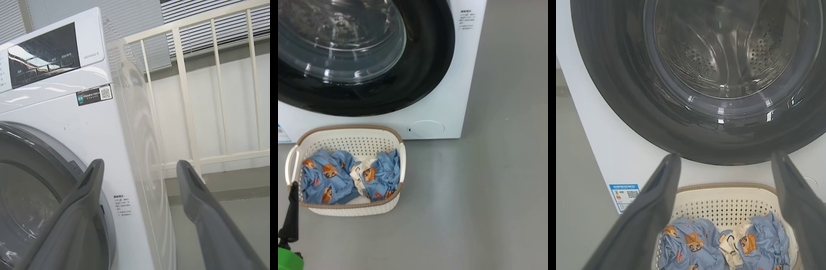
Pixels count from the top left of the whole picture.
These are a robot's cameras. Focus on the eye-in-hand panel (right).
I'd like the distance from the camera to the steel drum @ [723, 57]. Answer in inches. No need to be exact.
17 inches, roughly.

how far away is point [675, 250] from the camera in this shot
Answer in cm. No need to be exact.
47 centimetres.

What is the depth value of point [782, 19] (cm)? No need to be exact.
I'd say 37 centimetres.

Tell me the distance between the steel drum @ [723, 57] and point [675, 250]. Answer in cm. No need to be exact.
Roughly 39 centimetres in a straight line.

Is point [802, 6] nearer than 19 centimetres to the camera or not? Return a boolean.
false

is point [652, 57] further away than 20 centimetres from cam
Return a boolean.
true

